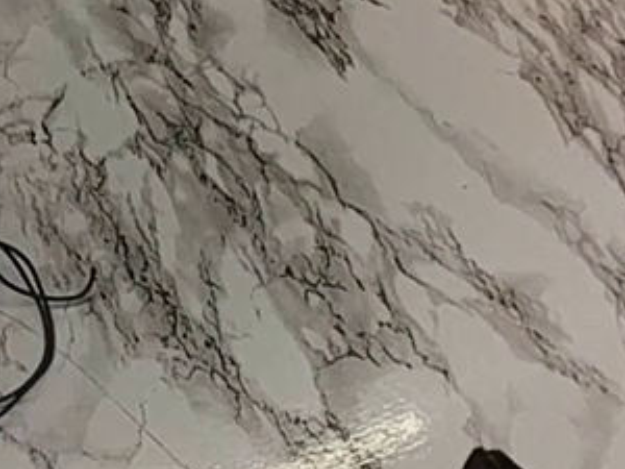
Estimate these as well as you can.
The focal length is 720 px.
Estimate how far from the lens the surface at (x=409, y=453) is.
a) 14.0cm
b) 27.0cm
b) 27.0cm
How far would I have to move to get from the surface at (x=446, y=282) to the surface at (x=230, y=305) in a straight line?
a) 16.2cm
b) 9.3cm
b) 9.3cm
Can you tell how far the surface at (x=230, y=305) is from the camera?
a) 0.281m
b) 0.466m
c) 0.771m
a) 0.281m
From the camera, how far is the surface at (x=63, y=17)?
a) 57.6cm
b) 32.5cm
b) 32.5cm
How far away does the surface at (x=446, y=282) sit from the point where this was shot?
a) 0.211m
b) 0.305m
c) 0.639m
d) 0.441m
b) 0.305m
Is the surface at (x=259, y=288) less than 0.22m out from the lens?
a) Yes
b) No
b) No
